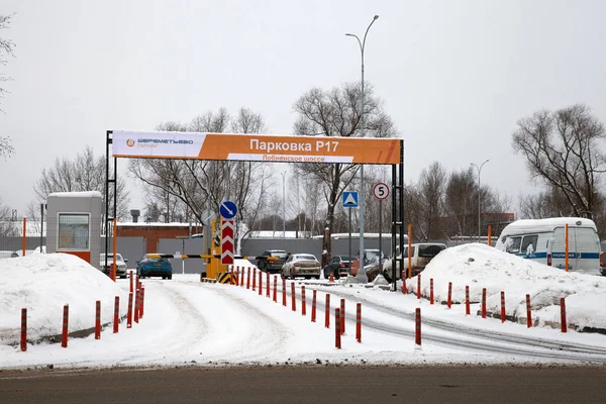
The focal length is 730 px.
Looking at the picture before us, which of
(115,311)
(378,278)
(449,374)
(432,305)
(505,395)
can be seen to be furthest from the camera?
(378,278)

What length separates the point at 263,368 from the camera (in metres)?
11.1

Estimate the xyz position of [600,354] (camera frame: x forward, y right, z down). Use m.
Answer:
(12.98, 5.26, 2.69)

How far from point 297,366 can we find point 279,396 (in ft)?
9.16

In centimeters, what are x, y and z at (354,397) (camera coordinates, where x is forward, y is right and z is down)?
(856, 60, 228)

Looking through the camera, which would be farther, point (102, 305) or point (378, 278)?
point (378, 278)

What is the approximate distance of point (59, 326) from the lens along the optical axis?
44.4 feet

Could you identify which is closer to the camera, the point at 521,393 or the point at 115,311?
the point at 521,393

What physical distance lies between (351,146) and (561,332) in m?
12.8

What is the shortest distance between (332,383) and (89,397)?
3.08m

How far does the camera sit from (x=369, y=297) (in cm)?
2423

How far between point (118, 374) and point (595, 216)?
60.9 meters

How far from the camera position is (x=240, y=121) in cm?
6038

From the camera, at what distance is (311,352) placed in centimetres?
1278

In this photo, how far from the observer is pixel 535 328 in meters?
16.3

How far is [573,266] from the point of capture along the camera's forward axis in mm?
25812

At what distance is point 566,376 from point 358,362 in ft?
10.4

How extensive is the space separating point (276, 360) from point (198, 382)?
2.51 meters

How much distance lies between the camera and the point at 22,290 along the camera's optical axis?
550 inches

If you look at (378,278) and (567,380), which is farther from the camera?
(378,278)

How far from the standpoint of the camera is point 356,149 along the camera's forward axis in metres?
26.8

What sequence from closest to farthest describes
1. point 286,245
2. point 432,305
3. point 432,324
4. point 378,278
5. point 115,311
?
point 115,311, point 432,324, point 432,305, point 378,278, point 286,245

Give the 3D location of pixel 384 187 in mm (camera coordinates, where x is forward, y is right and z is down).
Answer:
(26672, 2955, -532)
